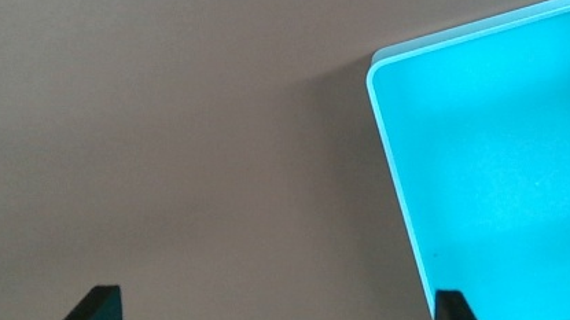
> How far forward until the jaws are level with the turquoise bin at 536,187, in cm? Number only.
29.9
> In order to align with the turquoise bin at 536,187, should the arm translate left or right?
right
